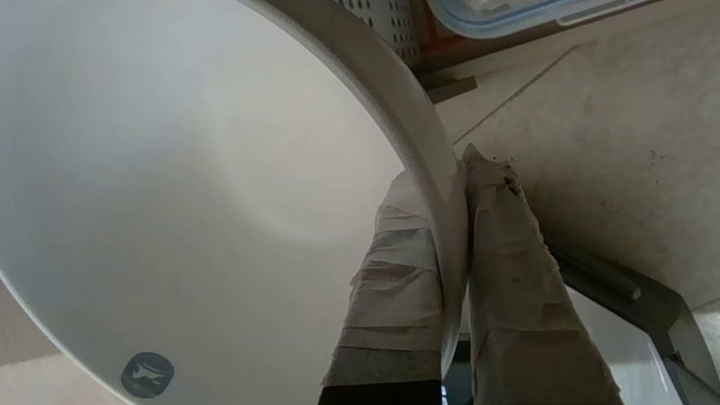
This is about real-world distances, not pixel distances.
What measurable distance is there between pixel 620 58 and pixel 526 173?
0.177 meters

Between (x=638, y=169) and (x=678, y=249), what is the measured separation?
105mm

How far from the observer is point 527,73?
0.626m

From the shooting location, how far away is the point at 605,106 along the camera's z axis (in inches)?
23.18

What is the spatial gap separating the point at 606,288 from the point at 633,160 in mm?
223

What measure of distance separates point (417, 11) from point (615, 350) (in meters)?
0.396

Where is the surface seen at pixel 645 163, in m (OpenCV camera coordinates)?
(0.330, -0.045, 0.583)

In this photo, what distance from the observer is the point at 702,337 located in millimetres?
567

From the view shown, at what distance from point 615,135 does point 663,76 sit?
81 millimetres

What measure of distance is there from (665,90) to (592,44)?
0.094m

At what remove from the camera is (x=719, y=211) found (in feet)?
1.816

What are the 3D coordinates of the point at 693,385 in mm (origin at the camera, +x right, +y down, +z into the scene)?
(278, 153, 414)

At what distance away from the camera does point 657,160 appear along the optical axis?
1.887 feet

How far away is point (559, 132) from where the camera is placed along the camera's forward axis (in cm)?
62.7

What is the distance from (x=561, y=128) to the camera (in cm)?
62.4

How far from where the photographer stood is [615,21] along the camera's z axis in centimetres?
47.3

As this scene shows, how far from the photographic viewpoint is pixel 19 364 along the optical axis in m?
0.998

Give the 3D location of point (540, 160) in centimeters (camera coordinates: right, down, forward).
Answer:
(22.8, -5.4, 65.1)
